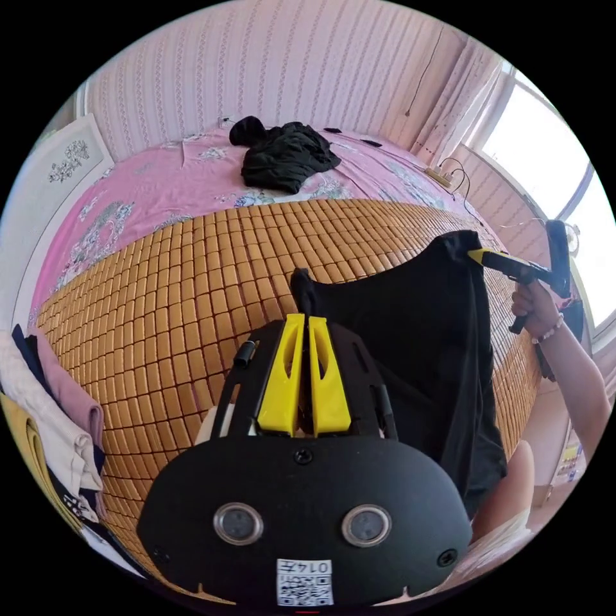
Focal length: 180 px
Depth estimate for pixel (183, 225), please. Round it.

28 cm

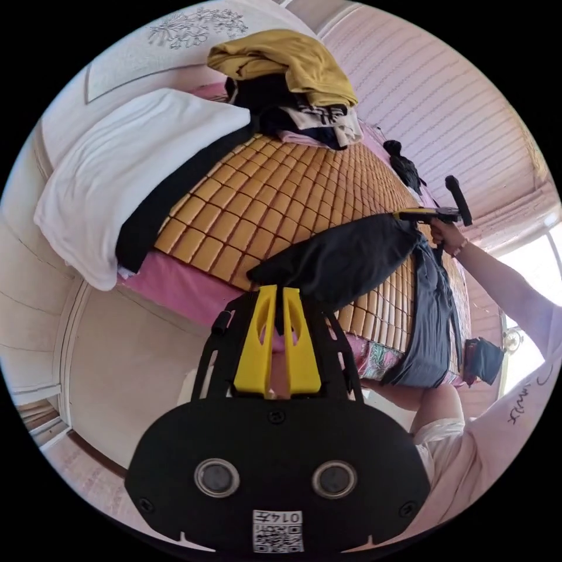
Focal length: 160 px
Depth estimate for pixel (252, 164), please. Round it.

21 cm

